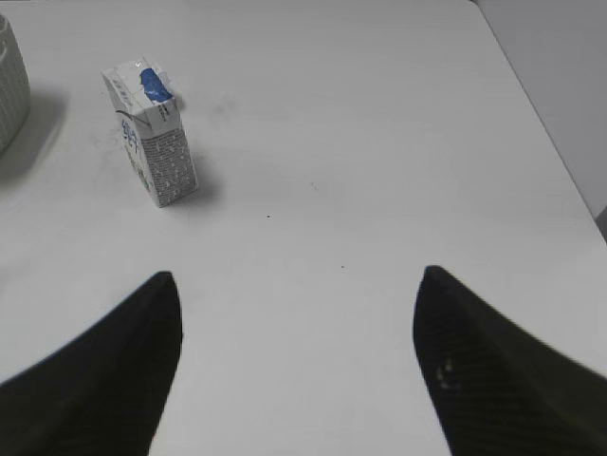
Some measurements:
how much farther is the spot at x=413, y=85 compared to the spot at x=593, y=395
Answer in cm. 44.7 cm
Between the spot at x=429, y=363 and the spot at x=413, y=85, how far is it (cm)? 44.7 cm
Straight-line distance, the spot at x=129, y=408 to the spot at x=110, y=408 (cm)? 0.9 cm
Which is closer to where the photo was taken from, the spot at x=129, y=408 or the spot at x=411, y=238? The spot at x=129, y=408
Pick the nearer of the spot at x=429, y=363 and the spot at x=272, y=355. The spot at x=429, y=363
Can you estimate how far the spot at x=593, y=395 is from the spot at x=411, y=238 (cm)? 32.3 cm
